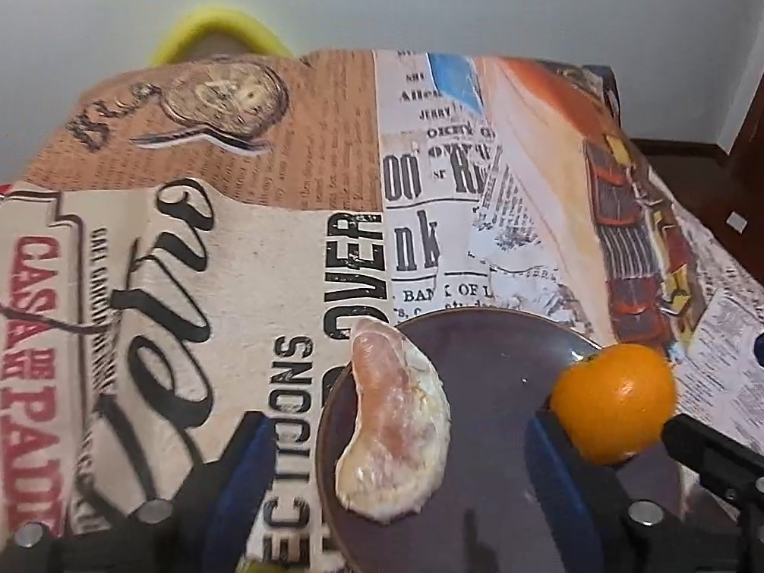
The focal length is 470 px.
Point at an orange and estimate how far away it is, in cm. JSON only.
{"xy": [614, 400], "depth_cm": 19.5}
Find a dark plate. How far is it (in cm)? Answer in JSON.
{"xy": [471, 568], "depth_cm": 18.6}
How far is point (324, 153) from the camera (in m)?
0.393
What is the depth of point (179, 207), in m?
0.297
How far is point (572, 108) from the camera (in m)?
0.453
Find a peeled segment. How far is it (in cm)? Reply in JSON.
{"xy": [391, 466], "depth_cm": 19.4}
